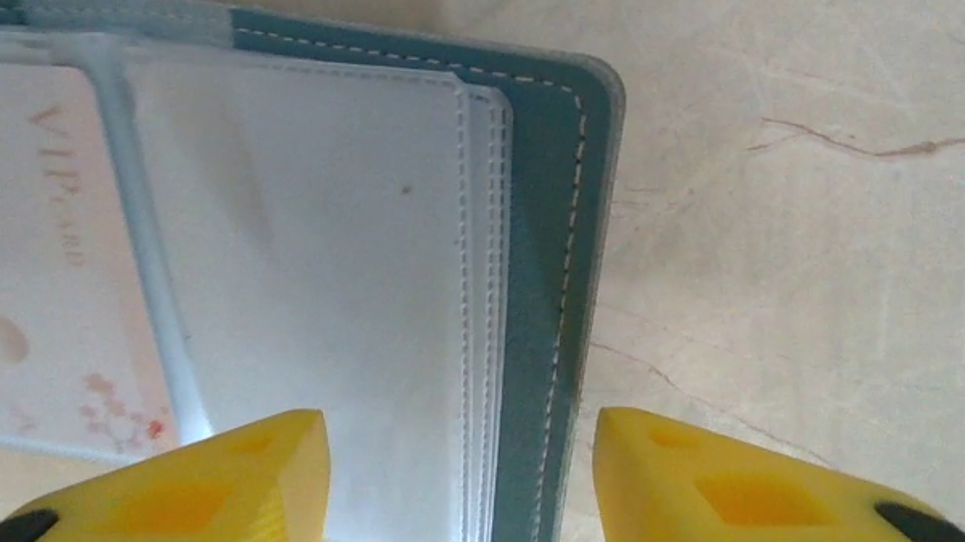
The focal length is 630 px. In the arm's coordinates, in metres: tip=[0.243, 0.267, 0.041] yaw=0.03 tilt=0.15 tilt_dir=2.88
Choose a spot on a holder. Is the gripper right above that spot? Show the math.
Holder: pixel (546, 299)
Going straight down, the gripper lands at: (474, 356)
Gap right in the picture ≈ 0.011 m
Gap up in the picture ≈ 0.010 m
Picture right, in the arm's axes = (cos(yaw), sin(yaw)) = (cos(0.03), sin(0.03)) = (1.000, 0.030)
Picture up, in the arm's axes = (-sin(yaw), cos(yaw)) = (-0.030, 1.000)
Move = gap right * picture right + gap up * picture up = 0.011 * (1.000, 0.030) + 0.010 * (-0.030, 1.000) = (0.011, 0.010) m
New position = tip + move = (0.243, 0.267) + (0.011, 0.010) = (0.254, 0.277) m
Distance to move = sqrt(0.011^2 + 0.010^2) = 0.015 m
Lined up (within 0.02 m)? 0.015 < 0.02, so yes
